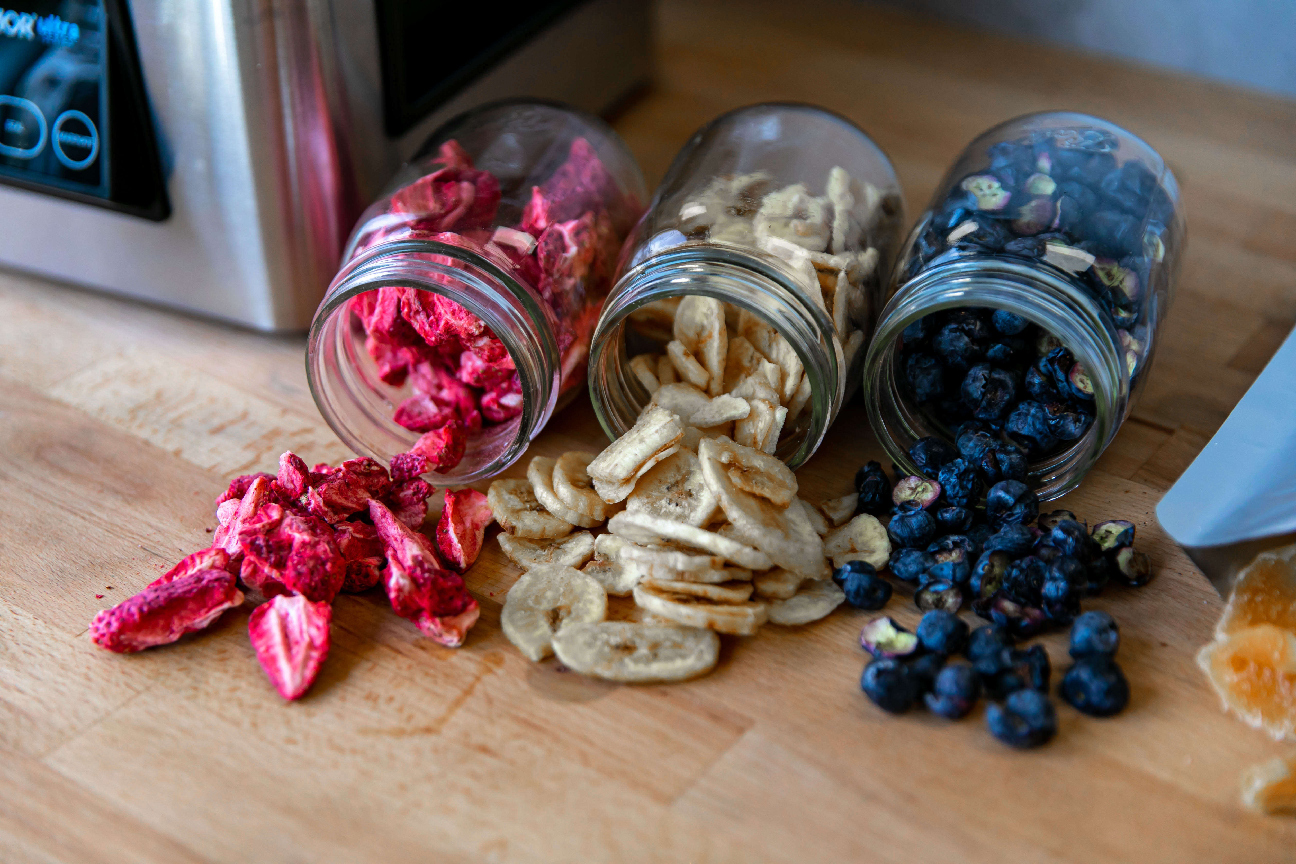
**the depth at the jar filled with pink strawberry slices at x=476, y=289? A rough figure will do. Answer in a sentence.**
The jar filled with pink strawberry slices at x=476, y=289 lies at roughly 444mm from the camera.

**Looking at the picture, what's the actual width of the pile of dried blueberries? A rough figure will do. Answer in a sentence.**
The physical width of the pile of dried blueberries comes out to 85mm.

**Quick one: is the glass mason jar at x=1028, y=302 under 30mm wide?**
No

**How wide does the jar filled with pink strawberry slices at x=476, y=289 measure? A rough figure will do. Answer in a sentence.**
Width-wise, the jar filled with pink strawberry slices at x=476, y=289 comes in at 72mm.

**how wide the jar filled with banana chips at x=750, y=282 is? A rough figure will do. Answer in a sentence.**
The jar filled with banana chips at x=750, y=282 is approximately 69mm in width.

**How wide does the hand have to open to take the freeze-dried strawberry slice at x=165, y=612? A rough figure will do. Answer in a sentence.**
The breadth of the freeze-dried strawberry slice at x=165, y=612 is about 14mm.

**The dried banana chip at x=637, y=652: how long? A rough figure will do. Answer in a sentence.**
The longest measurement of the dried banana chip at x=637, y=652 is around 39mm.

